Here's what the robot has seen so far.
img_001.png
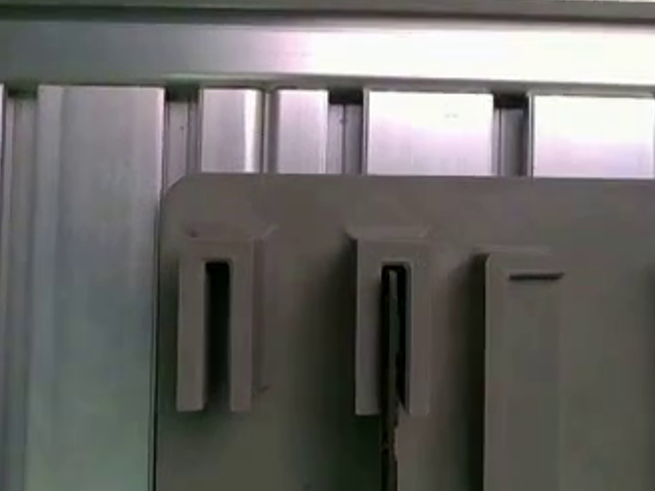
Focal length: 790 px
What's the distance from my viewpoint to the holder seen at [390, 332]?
approx. 6.3 in
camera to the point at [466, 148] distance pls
approx. 7.4 in
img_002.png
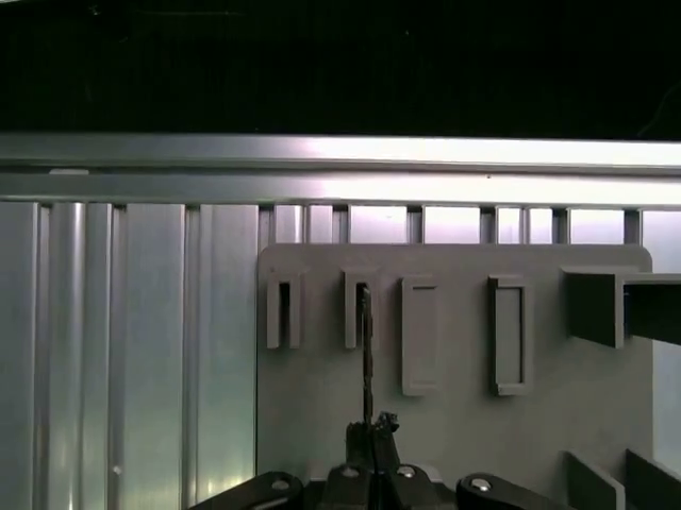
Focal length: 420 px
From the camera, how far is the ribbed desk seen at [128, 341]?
approx. 8.8 in
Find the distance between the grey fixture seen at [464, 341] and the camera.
approx. 8.6 in
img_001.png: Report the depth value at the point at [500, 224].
approx. 7.2 in
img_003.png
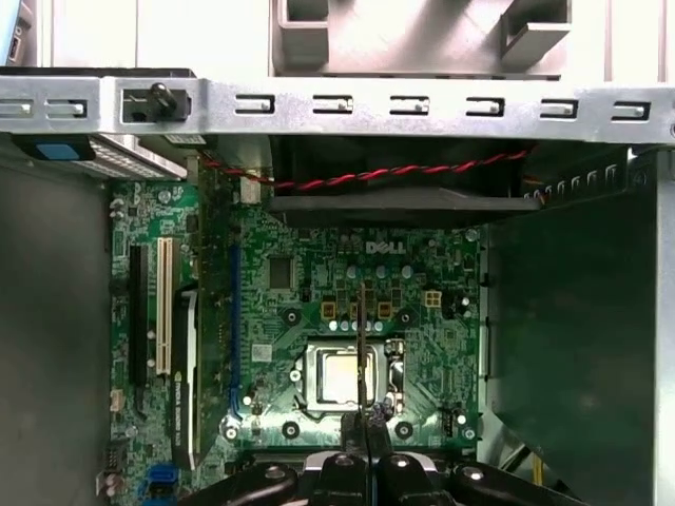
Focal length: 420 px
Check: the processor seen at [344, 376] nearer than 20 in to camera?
yes
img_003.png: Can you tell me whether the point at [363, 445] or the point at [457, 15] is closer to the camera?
the point at [363, 445]
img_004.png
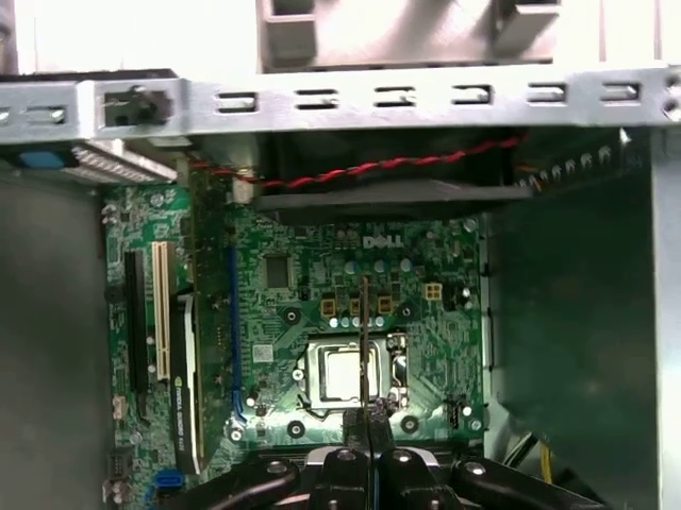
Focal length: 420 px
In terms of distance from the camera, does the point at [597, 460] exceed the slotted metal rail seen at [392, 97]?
yes
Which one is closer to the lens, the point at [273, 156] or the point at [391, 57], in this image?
the point at [273, 156]
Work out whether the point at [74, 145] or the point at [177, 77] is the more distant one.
the point at [74, 145]
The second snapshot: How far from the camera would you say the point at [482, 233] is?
approx. 9.0 in
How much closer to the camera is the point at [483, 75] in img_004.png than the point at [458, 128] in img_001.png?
2.8 in
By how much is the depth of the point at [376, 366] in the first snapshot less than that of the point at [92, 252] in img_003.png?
3.7 in
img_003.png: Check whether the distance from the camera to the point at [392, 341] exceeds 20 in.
no
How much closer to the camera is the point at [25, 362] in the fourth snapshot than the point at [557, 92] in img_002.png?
30.3 in
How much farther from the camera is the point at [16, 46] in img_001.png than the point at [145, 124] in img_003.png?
2.6 in
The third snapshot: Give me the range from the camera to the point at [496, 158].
approx. 5.1 in
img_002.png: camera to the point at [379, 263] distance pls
approx. 8.6 in
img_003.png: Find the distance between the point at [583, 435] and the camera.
approx. 6.9 in
